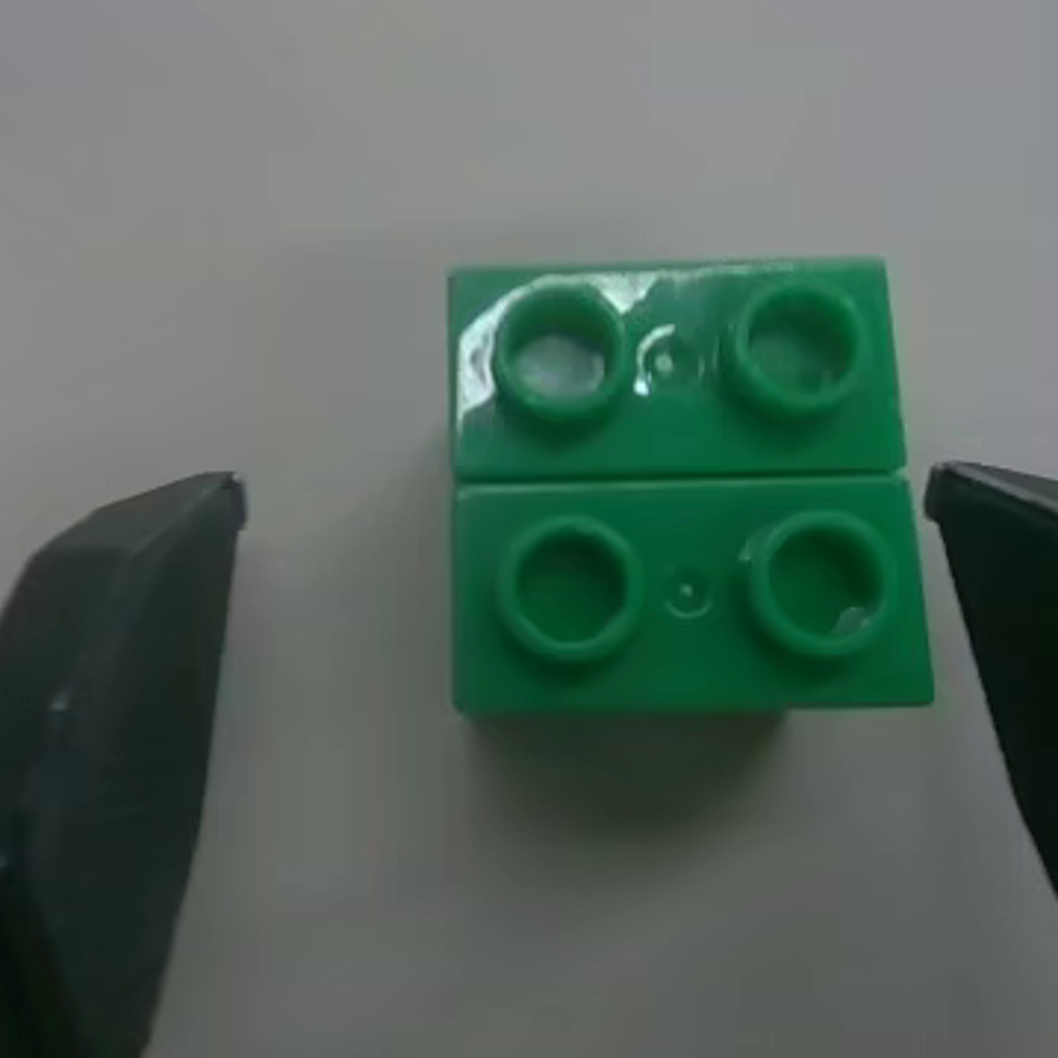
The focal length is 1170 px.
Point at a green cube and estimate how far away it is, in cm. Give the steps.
Location: (682, 534)
Edges: (455, 494), (903, 482)
Size in the image = sqrt((903 - 455)^2 + (494 - 482)^2) = 448 px
Actual size ≈ 3.3 cm
Depth = focal length * actual size / size in the image = 1170 * 3.3 / 448 = 8.6 cm
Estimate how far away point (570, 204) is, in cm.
11.9
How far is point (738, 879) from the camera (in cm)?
9.1
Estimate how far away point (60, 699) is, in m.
0.065
